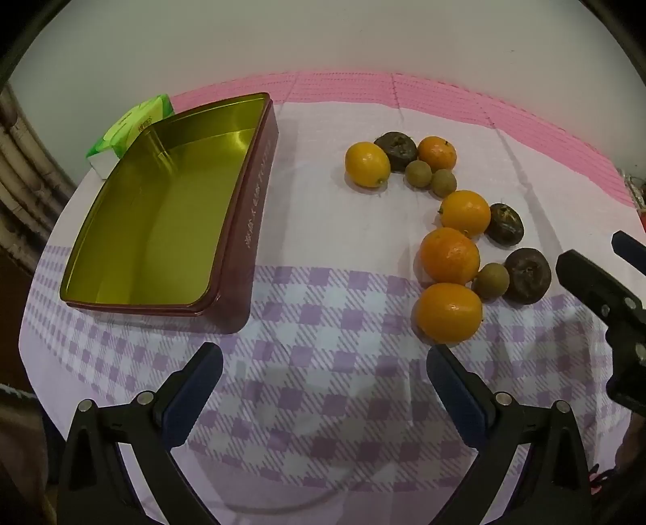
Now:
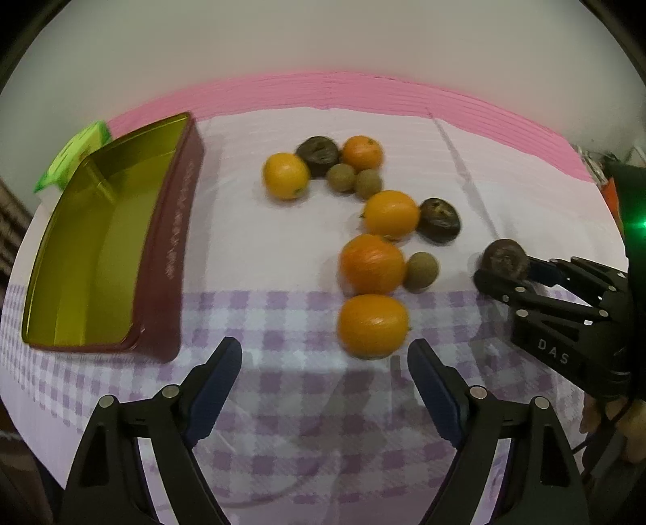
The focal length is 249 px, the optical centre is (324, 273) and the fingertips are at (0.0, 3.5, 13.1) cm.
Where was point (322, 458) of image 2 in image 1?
[384, 444]
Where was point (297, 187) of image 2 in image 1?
[380, 176]
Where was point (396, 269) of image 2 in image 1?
[474, 263]
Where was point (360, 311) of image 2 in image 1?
[442, 297]
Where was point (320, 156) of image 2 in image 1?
[400, 151]
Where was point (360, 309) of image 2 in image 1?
[441, 295]
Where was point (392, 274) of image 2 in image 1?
[471, 267]
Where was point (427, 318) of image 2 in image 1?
[491, 315]
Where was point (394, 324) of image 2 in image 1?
[471, 312]
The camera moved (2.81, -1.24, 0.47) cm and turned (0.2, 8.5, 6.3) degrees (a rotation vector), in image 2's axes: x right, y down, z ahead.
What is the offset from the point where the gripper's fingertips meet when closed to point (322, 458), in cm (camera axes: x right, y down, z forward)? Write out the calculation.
Same point in image 1: (384, 444)
Lens distortion: too large to triangulate
Estimated depth ≈ 11.3 cm
Right of the camera ≈ -0.1 cm
Down from the camera ≈ 10.6 cm
Offset = (right, down, depth) - fingertips = (-0.1, 10.6, 11.3) - (0.0, 3.5, 13.1) = (-0.1, 7.1, -1.8) cm
Between the fingers? no
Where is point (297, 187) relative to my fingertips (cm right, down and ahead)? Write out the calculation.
Same point in image 1: (380, 176)
Lens distortion: too large to triangulate
Estimated depth ≈ 17.9 cm
Right of the camera ≈ -2.0 cm
Down from the camera ≈ -6.5 cm
Offset = (right, down, depth) - fingertips = (-2.0, -6.5, 17.9) - (0.0, 3.5, 13.1) = (-2.0, -10.0, 4.8) cm
Between the fingers? no
